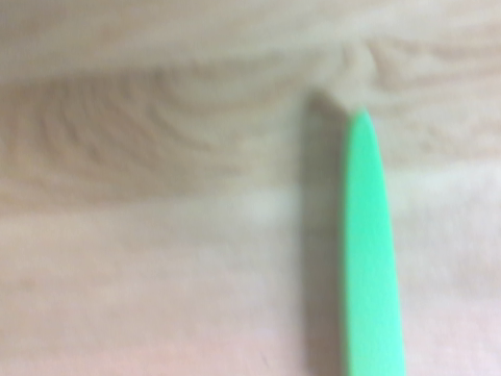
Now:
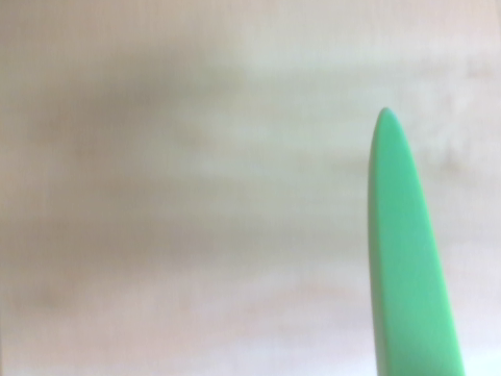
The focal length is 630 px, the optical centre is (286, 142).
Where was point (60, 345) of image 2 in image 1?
out of view
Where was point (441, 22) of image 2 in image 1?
out of view
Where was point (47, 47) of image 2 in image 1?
out of view
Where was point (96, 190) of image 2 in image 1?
out of view
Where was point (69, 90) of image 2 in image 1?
out of view
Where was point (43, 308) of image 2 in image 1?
out of view
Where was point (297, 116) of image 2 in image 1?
out of view
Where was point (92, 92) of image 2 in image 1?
out of view
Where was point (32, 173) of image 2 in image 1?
out of view
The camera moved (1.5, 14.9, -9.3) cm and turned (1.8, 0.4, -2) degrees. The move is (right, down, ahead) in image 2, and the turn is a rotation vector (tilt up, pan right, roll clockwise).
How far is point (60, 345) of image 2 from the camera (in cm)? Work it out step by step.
Match in image 1: out of view, so can't triangulate
Depth ≈ 28.8 cm
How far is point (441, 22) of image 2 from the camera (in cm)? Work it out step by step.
Match in image 1: out of view, so can't triangulate
Depth ≈ 31.0 cm
